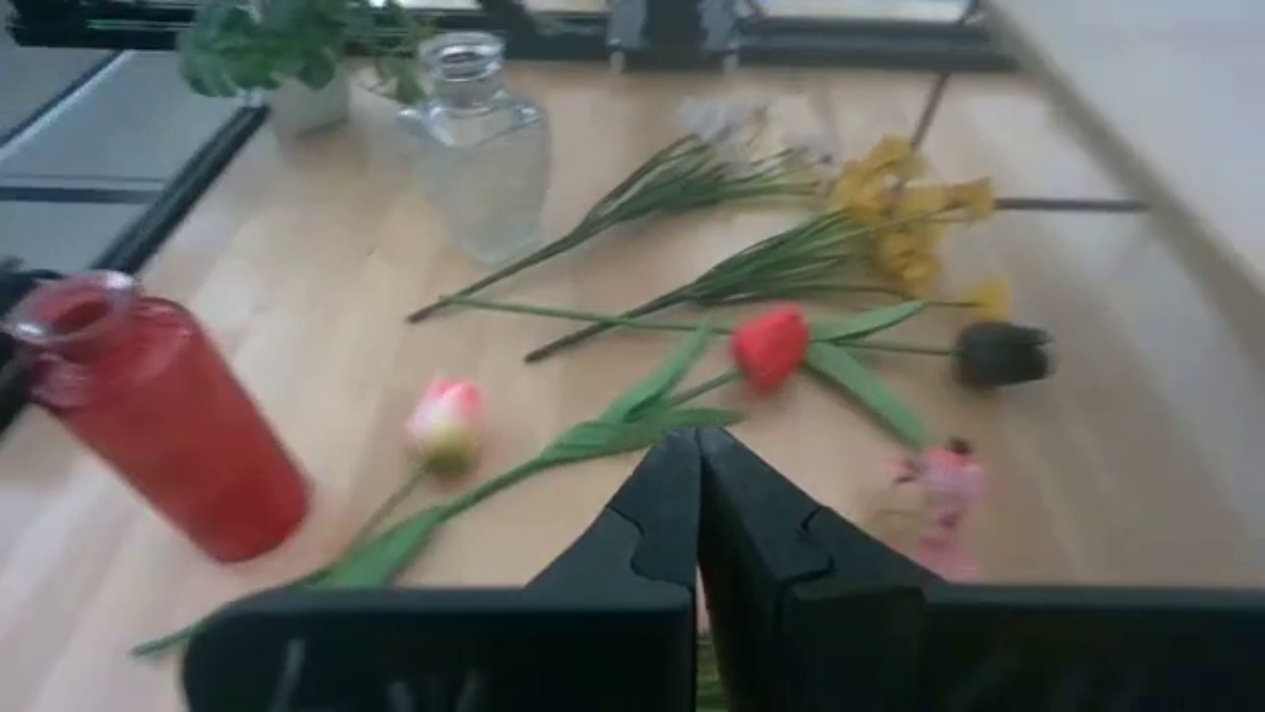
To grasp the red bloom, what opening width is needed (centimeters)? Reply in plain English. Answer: I'd put it at 4.1 centimetres.
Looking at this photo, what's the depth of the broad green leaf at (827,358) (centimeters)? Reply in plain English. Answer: Maybe 35.1 centimetres.
